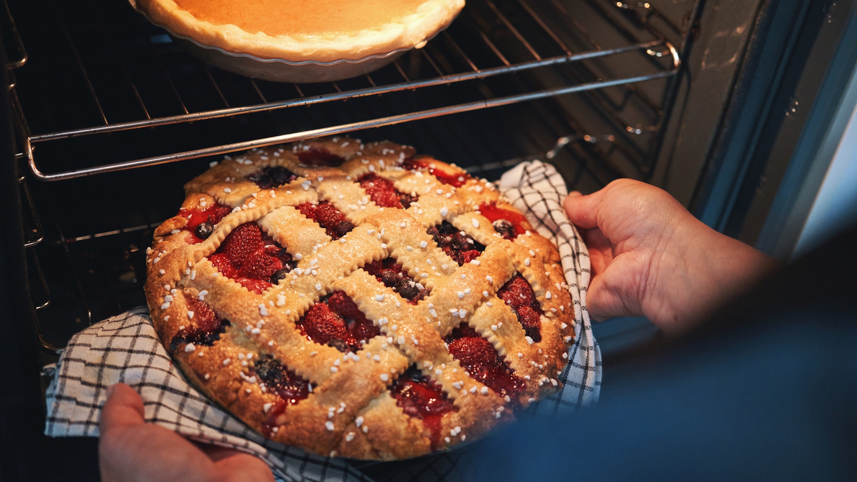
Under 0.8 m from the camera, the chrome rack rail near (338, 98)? yes
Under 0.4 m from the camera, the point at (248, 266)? no
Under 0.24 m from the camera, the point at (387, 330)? no
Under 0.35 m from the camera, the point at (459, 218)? no
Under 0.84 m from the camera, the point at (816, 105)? yes
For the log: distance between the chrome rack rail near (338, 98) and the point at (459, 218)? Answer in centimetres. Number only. 12.7
